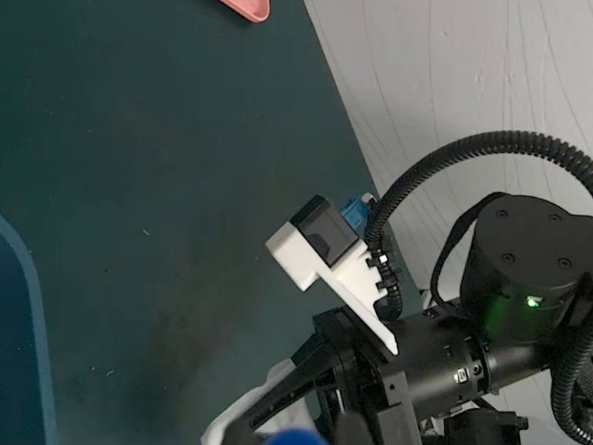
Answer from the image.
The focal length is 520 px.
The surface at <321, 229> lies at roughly 28.9 centimetres from the camera.
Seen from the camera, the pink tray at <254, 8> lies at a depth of 56.6 centimetres.
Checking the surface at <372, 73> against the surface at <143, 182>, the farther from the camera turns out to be the surface at <372, 73>.
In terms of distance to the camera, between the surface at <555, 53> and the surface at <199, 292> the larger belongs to the surface at <555, 53>.
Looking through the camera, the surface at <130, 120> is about 38.4 centimetres away.
